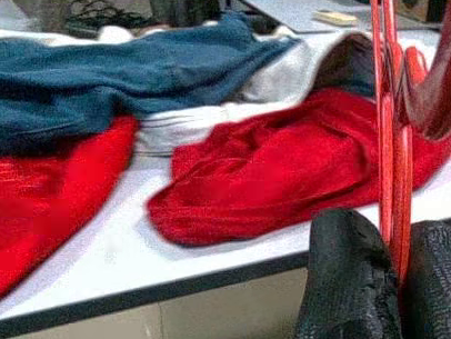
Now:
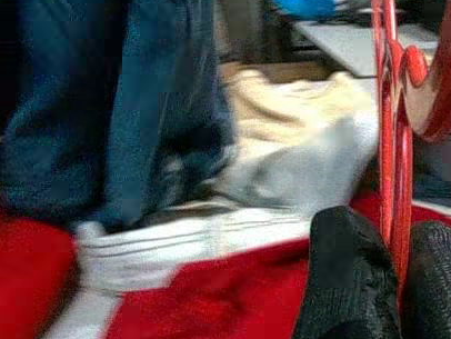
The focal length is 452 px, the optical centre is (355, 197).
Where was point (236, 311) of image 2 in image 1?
[252, 148]
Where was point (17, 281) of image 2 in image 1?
[109, 137]
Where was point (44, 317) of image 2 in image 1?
[124, 162]
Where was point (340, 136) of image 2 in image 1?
[305, 51]
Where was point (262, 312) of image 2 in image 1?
[271, 145]
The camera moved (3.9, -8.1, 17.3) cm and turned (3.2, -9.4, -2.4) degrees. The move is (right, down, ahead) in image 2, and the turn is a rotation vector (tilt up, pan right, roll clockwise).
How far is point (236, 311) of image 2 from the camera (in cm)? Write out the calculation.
In image 1: (252, 148)
Lens distortion: small
With the camera's turn undone = (252, 148) rotated by (-3.2, 9.4, 2.4) degrees = (330, 172)
Parallax in y = 172 - 311 = -139 px
Pixels from centre = 172 - 197 = -25 px
Depth = (focal length · move down - pixels from centre · move ahead) / parallax = (452 · (-8.1) - (-25) · 17.3) / (-139) = (-3661.2 - (-432.5)) / (-139) = -3228.7 / (-139) = 23.2 cm
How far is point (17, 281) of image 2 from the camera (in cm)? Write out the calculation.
In image 1: (109, 137)
Lens distortion: small
With the camera's turn undone = (109, 137) rotated by (-3.2, 9.4, 2.4) degrees = (201, 158)
Parallax in x = 201 - 17 = 184 px
Pixels from centre = 201 - 355 = -154 px
Depth = (focal length · move right - pixels from centre · move ahead) / parallax = (452 · 3.9 - (-154) · 17.3) / 184 = (1762.8 - (-2664.2)) / 184 = 4427 / 184 = 24.1 cm
